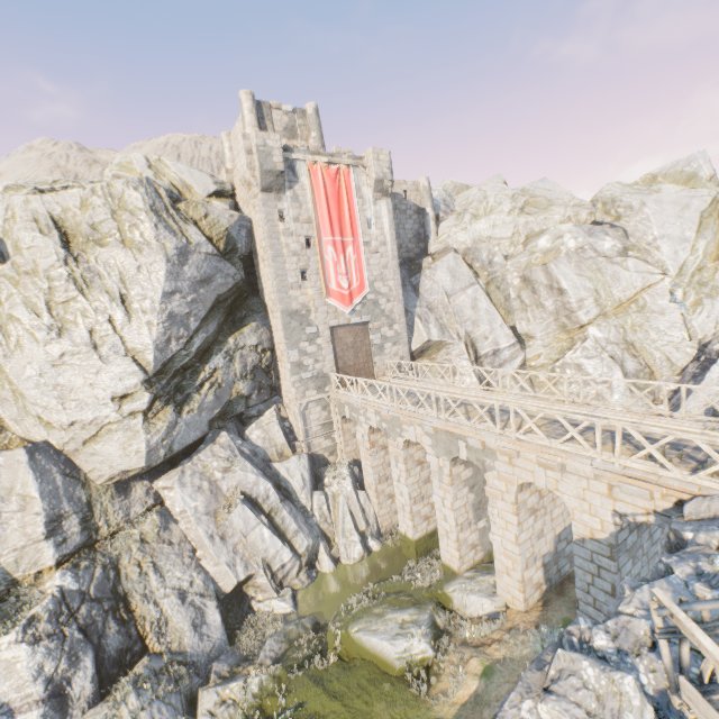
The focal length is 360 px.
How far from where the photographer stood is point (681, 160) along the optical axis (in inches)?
1026

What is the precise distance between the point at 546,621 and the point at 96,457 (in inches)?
761

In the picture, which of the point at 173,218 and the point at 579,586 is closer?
the point at 579,586

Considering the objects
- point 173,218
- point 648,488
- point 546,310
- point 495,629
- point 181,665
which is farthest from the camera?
point 546,310

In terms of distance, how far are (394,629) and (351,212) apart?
840 inches

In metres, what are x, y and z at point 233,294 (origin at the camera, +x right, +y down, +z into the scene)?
(-7.33, -3.75, 20.86)

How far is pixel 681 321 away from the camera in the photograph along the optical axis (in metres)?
22.3

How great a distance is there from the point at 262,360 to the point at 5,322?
37.9 ft

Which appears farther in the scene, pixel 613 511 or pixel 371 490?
pixel 371 490

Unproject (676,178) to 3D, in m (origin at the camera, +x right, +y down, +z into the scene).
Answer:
(23.04, -13.17, 26.09)

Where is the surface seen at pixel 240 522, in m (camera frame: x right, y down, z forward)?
(-5.70, 7.86, 17.30)

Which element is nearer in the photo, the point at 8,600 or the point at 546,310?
the point at 8,600

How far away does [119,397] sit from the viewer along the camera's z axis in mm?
16188

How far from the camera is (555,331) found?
1021 inches

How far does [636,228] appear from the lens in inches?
995

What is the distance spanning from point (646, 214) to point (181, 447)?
32809mm

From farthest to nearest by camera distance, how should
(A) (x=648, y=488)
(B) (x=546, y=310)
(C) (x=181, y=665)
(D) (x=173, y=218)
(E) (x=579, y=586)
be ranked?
(B) (x=546, y=310)
(D) (x=173, y=218)
(C) (x=181, y=665)
(E) (x=579, y=586)
(A) (x=648, y=488)

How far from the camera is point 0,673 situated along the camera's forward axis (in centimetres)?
1159

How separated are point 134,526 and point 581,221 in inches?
1392

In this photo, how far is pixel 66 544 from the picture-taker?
47.3 feet

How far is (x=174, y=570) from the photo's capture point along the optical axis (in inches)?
626

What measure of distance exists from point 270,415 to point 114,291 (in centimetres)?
1023

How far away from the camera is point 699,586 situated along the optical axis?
17.9 feet
